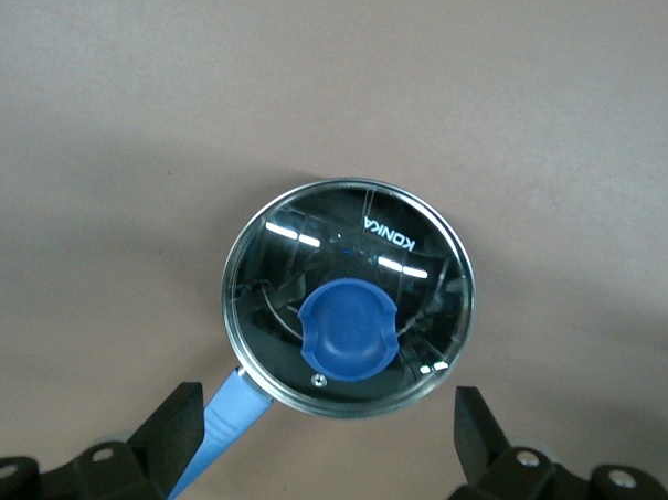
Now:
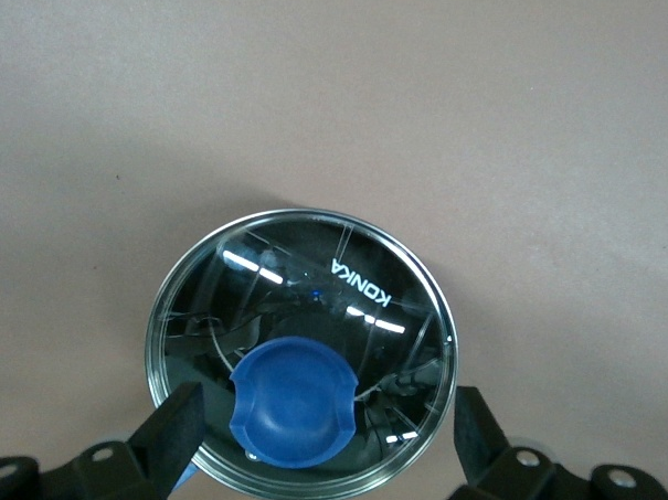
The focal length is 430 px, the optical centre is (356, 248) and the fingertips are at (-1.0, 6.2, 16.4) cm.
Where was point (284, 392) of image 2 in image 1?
[340, 323]
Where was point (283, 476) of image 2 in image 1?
[342, 399]
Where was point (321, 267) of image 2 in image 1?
[355, 225]
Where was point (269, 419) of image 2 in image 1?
[331, 345]
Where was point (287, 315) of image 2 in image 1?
[329, 269]
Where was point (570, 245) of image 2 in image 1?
[565, 185]
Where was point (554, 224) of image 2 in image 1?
[550, 168]
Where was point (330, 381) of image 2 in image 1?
[376, 309]
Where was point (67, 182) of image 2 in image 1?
[128, 182]
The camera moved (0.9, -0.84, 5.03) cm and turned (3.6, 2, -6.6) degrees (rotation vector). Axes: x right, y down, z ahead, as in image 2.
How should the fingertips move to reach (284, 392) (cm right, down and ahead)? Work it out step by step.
In image 1: (340, 323)
Lens distortion: small
Without the rotation = (340, 323) rotated by (-3.6, -2, 6.6) degrees = (314, 348)
Disparity in y = 348 − 392 = -44 px
Pixels from centre = 348 − 248 = 100 px
Depth = (focal length × move down − pixels from centre × move ahead) / disparity = (430 × (-0.84) − 100 × 5.03) / (-44) = (-361.2 − 503) / (-44) = -864.2 / (-44) = 19.6 cm
Right of the camera = (x − centre x) × depth / focal length = (284 − 356) × 19.6 / 430 = -3.3 cm
Down from the camera = (y − centre y) × depth / focal length = (392 − 248) × 19.6 / 430 = 6.6 cm
From the fingertips = (right, down, depth) − fingertips = (-3.3, 6.6, 19.6) − (-1.0, 6.2, 16.4) = (-2.3, 0.4, 3.2) cm
Between the fingers? no
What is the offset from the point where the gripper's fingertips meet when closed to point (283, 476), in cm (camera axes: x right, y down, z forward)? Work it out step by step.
In image 1: (342, 399)
Lens distortion: small
Without the rotation = (342, 399) rotated by (-3.6, -2, 6.6) degrees = (307, 427)
Disparity in y = 427 − 476 = -49 px
Pixels from centre = 427 − 248 = 179 px
Depth = (focal length × move down − pixels from centre × move ahead) / disparity = (430 × (-0.84) − 179 × 5.03) / (-49) = (-361.2 − 900.37) / (-49) = -1261.57 / (-49) = 25.7 cm
Right of the camera ≈ -4.4 cm
Down from the camera ≈ 13.8 cm
From the fingertips = (right, down, depth) − fingertips = (-4.4, 13.8, 25.7) − (-1.0, 6.2, 16.4) = (-3.4, 7.6, 9.3) cm
Between the fingers? no
